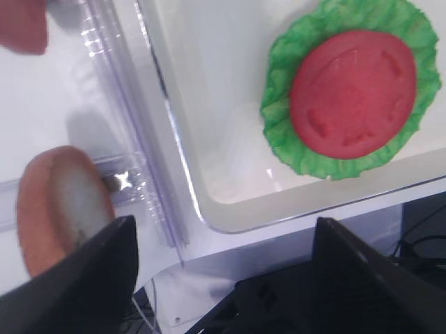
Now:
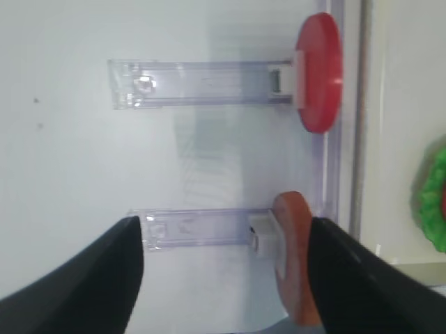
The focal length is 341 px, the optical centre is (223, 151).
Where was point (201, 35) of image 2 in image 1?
out of view
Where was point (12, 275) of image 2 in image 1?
out of view
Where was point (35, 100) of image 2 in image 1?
out of view
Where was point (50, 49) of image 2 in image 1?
out of view
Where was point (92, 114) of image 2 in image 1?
out of view
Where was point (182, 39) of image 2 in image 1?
out of view
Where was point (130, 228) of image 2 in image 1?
on the gripper
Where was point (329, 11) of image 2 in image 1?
out of view
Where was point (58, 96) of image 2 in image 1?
out of view
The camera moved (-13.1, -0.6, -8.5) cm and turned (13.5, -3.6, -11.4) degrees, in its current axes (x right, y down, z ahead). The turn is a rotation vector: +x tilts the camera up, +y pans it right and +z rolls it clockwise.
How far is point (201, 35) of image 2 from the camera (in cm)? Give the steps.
Same point in image 1: out of view, so can't triangulate
Depth: about 27.3 cm
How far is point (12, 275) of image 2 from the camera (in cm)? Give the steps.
Same point in image 1: out of view, so can't triangulate
Depth: about 30.8 cm
